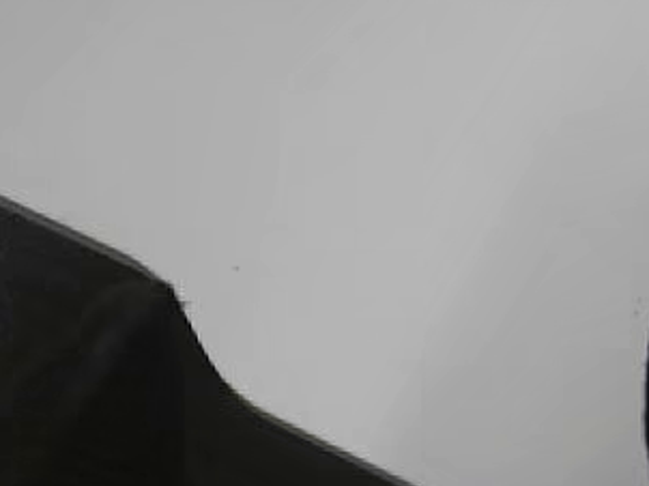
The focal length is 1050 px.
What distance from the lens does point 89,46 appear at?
1.308ft

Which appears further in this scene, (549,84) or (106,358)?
(549,84)

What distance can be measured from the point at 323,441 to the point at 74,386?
24.9 cm

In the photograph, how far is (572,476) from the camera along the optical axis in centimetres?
32.9

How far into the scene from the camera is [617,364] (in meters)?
0.340

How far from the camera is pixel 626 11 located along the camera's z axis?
38.4 cm

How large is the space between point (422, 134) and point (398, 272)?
52 millimetres

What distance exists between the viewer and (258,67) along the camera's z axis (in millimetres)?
389

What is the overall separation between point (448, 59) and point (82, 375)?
30.4 cm

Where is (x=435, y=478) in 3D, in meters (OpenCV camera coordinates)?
(0.035, 0.072, 0.333)

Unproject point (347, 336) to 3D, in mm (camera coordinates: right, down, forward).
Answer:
(8, 30, 351)

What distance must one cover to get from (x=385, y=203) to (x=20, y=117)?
136mm

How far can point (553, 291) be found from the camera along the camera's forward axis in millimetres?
350

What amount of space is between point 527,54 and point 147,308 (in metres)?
0.296

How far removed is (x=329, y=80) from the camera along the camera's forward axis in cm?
38.5

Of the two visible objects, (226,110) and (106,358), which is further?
(226,110)

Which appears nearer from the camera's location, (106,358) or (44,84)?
(106,358)

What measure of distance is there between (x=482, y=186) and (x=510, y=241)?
0.89 inches

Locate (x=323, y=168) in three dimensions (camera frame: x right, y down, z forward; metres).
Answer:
(0.000, -0.026, 0.373)

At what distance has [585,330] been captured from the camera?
1.130ft

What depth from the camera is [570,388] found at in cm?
33.8
